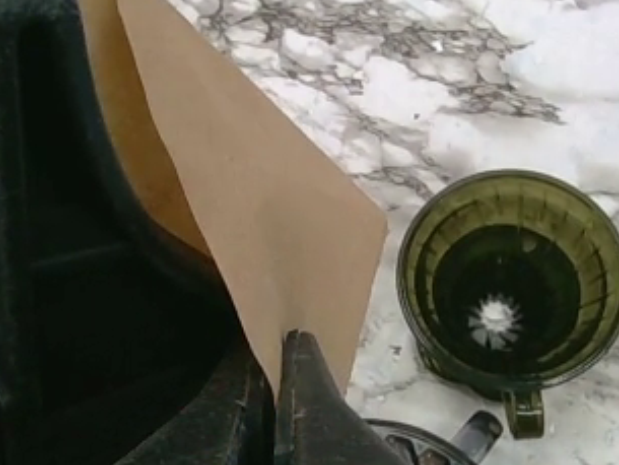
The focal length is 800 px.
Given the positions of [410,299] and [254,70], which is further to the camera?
[254,70]

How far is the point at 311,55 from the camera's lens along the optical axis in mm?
516

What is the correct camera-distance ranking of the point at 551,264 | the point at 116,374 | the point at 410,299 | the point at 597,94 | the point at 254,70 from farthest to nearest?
the point at 254,70 > the point at 597,94 > the point at 551,264 > the point at 410,299 > the point at 116,374

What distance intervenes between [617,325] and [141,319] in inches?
11.05

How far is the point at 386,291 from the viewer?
0.456 meters

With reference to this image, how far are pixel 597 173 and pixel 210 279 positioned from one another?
0.383 metres

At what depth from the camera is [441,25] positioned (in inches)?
20.10

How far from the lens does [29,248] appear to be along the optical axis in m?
0.106

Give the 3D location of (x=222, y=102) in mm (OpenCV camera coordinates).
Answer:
(-16, -23, 145)

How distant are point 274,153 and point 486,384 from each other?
0.765 feet

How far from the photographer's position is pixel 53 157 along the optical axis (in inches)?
4.02

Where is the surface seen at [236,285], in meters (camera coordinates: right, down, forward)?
(-0.012, 0.009, 0.129)

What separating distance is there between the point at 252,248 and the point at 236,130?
0.023 meters

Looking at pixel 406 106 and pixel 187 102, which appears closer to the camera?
pixel 187 102

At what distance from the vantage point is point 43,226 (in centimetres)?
10.7

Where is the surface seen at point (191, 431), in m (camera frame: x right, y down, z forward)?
(-0.014, 0.024, 0.095)

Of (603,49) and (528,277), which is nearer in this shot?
(528,277)

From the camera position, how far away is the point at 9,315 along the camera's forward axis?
0.109 meters

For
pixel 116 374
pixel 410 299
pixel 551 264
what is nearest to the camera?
pixel 116 374

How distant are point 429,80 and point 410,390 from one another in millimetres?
193

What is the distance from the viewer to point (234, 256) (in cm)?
13.2

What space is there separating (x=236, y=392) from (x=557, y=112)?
0.414 metres

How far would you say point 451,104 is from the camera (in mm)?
491
